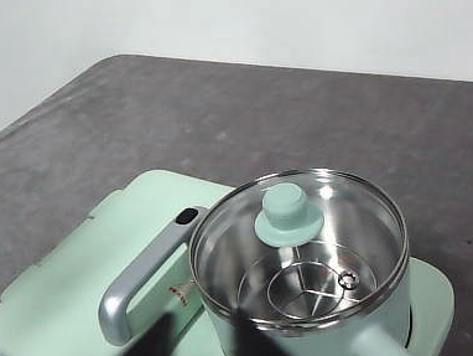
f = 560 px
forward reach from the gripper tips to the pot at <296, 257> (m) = 0.290
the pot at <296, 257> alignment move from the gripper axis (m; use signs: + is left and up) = -0.076, -0.135
